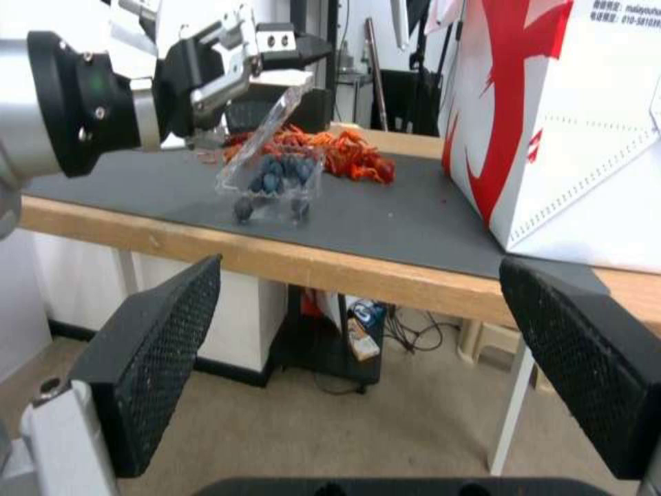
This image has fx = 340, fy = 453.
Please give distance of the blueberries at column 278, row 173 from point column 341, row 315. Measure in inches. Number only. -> 35.5
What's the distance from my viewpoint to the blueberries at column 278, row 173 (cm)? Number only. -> 45.7
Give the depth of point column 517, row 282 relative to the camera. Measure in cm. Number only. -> 11.0
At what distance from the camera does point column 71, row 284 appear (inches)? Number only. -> 53.0
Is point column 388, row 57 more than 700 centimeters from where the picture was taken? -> Nope.
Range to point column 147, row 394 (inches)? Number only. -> 2.9
